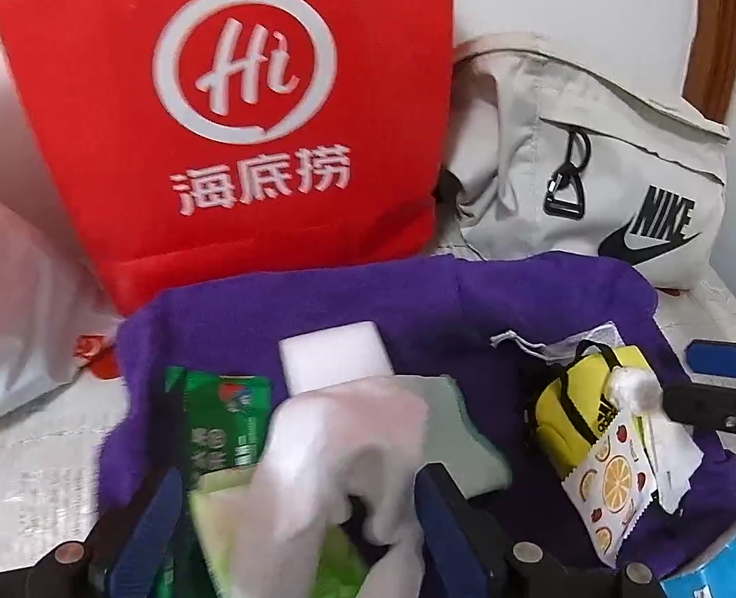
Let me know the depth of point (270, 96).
approximately 0.185 m
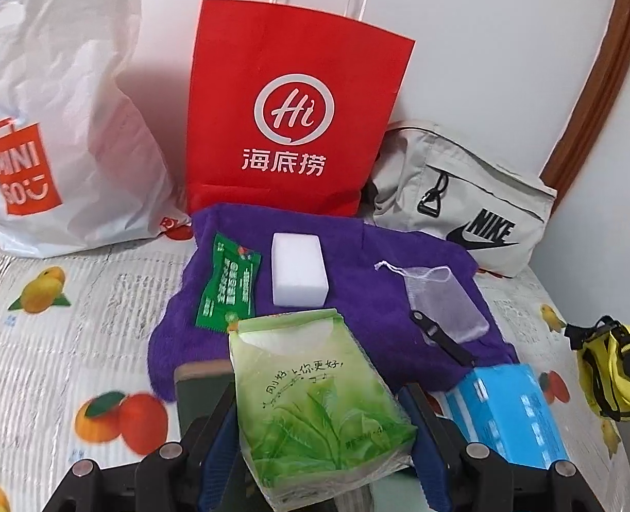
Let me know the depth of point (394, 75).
approximately 0.310 m
